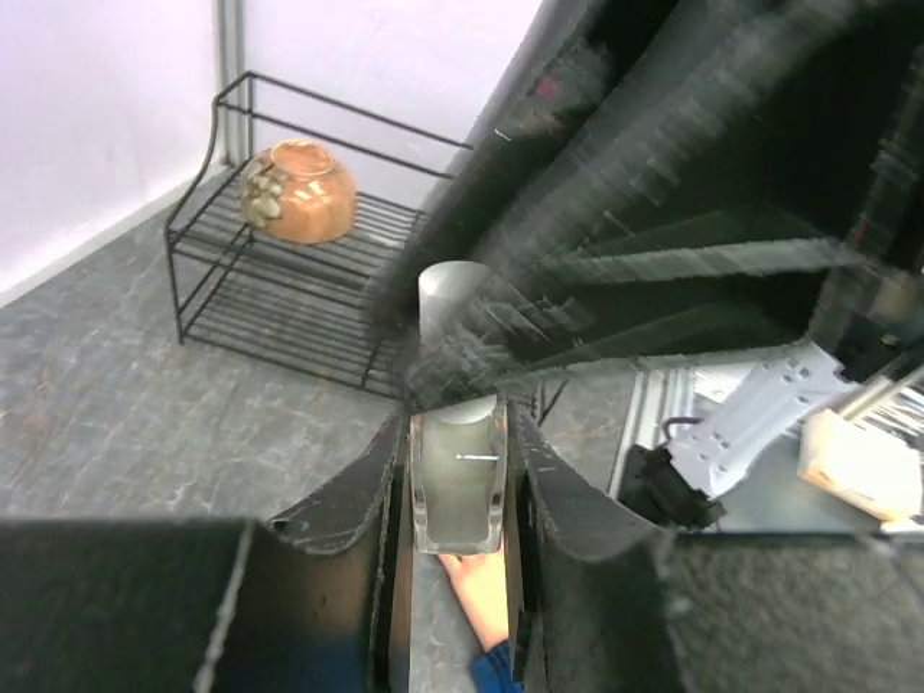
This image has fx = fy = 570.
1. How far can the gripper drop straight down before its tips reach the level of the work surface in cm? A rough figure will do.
44 cm.
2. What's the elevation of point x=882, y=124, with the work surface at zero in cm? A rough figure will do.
54 cm.
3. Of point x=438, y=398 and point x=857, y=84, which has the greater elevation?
Point x=857, y=84.
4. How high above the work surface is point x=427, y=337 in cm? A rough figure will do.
47 cm.
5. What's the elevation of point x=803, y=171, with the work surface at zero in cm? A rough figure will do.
53 cm.
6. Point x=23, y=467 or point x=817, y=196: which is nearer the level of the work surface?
Point x=23, y=467.
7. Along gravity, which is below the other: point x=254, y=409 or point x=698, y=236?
Point x=254, y=409.
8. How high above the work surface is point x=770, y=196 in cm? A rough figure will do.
52 cm.
